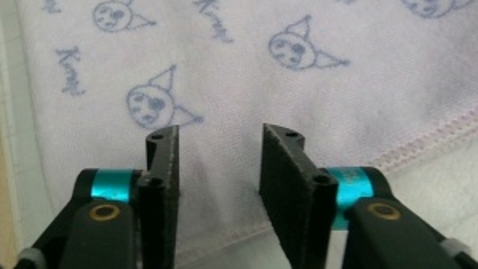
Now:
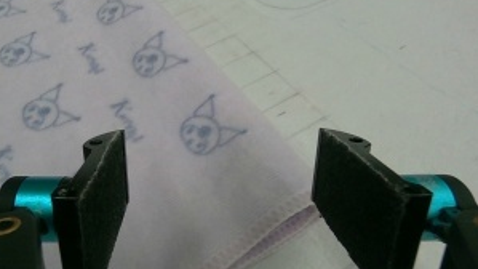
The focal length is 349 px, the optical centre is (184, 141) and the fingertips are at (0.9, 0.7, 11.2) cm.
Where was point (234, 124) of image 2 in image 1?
out of view
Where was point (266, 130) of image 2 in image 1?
out of view
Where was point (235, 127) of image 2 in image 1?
out of view
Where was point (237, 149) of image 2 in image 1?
out of view
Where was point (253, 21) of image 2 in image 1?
out of view
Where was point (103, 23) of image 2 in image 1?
out of view
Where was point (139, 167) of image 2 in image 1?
[358, 26]
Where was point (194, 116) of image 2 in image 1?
out of view
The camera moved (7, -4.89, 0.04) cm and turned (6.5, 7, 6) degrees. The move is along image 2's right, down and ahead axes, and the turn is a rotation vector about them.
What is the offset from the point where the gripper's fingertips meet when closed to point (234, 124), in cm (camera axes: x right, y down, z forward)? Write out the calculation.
Same point in image 1: out of view, so can't triangulate
Depth ≈ 16.0 cm
Right of the camera = (x − centre x) × depth / focal length = (234 − 184) × 16.0 / 349 = 2.3 cm
Down from the camera = (y − centre y) × depth / focal length = (124 − 141) × 16.0 / 349 = -0.8 cm
From the fingertips = (right, down, depth) − fingertips = (2.3, -0.8, 16.0) − (0.9, 0.7, 11.2) = (1.4, -1.5, 4.8) cm
Would closing now pinch that exact spot? no
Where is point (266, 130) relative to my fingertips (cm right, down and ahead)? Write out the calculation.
Same point in image 1: out of view, so can't triangulate
Depth ≈ 15.4 cm
Right of the camera = (x − centre x) × depth / focal length = (266 − 184) × 15.4 / 349 = 3.6 cm
Down from the camera = (y − centre y) × depth / focal length = (130 − 141) × 15.4 / 349 = -0.5 cm
From the fingertips = (right, down, depth) − fingertips = (3.6, -0.5, 15.4) − (0.9, 0.7, 11.2) = (2.7, -1.2, 4.2) cm
Would closing now pinch that exact spot? no
